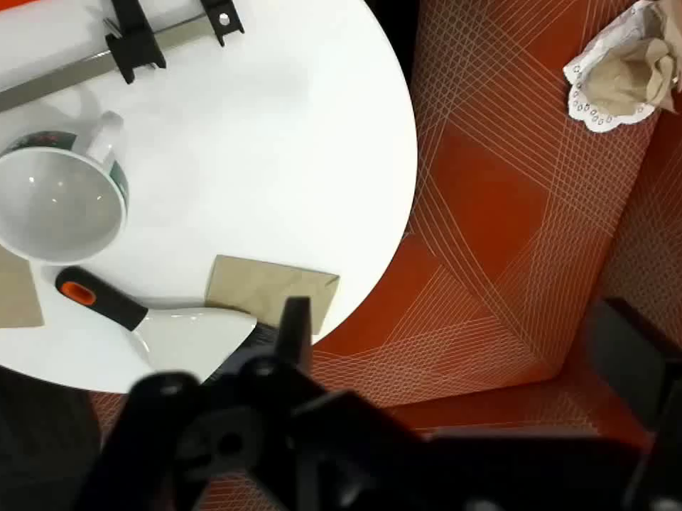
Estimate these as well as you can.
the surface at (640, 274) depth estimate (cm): 113.6
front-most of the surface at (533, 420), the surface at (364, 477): surface at (364, 477)
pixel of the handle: (104, 136)
